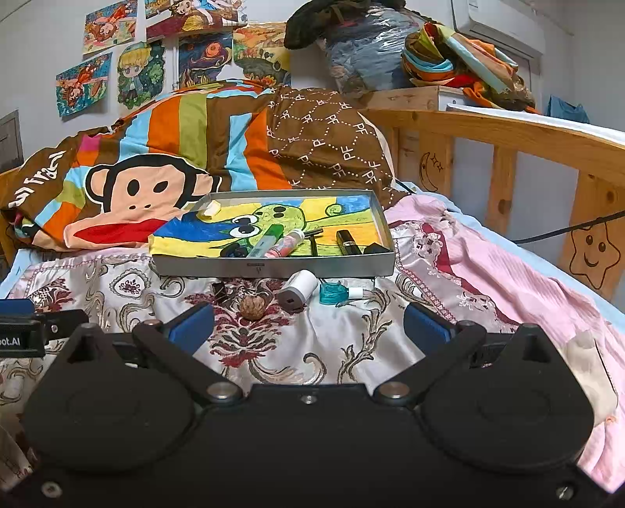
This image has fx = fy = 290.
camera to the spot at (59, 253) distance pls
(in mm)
447 mm
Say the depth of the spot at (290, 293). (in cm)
32.7 cm
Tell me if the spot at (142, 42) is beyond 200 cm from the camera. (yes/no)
no
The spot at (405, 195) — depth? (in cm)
60.6 cm
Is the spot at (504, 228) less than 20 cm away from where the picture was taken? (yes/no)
no
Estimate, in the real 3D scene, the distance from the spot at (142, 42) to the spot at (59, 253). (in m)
1.127 m
